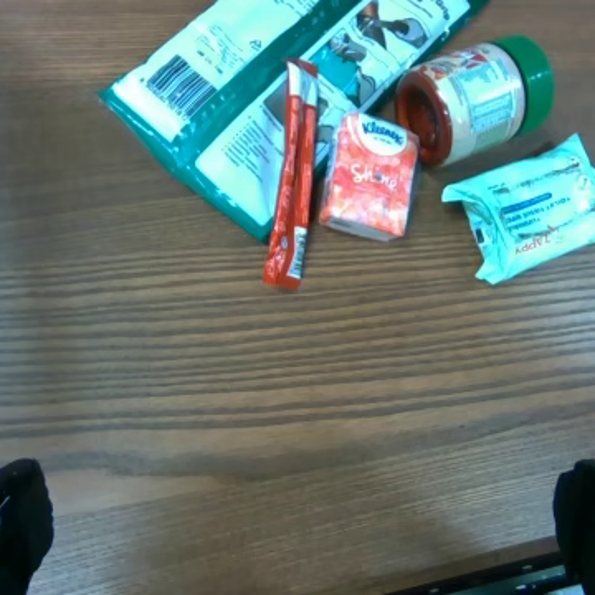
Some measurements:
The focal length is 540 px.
To approach the green lid from its side facing away from the gripper, should you come in from the right or left, in the camera's view? right
Would pushing the green packet at pixel <197, 99> to the right, as seen from the camera, move it toward the green lid? yes
Turned upside down, would this picture show the green packet at pixel <197, 99> on the gripper's right? yes
